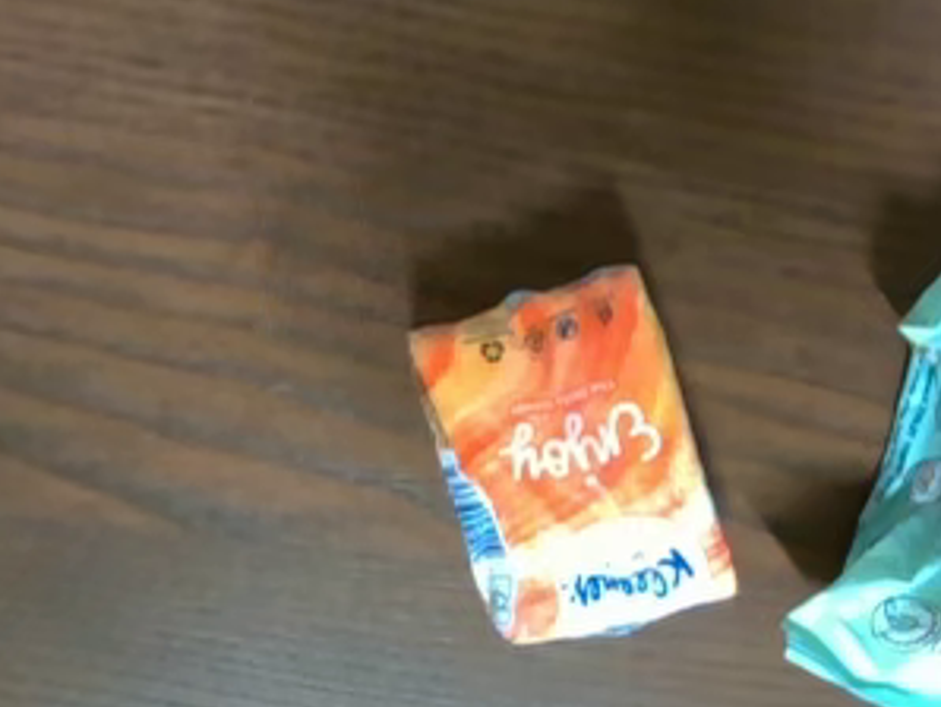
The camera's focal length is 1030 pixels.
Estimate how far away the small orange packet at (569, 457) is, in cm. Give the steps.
Actual size ≈ 7.2 cm
Endpoints: (521, 295), (620, 628)
Size in pixels = sqrt((620 - 521)^2 + (628 - 295)^2) = 347 px
Depth = focal length * actual size / size in pixels = 1030 * 7.2 / 347 = 21.4 cm
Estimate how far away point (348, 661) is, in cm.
24.6
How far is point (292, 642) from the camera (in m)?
0.246
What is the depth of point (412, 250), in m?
0.242
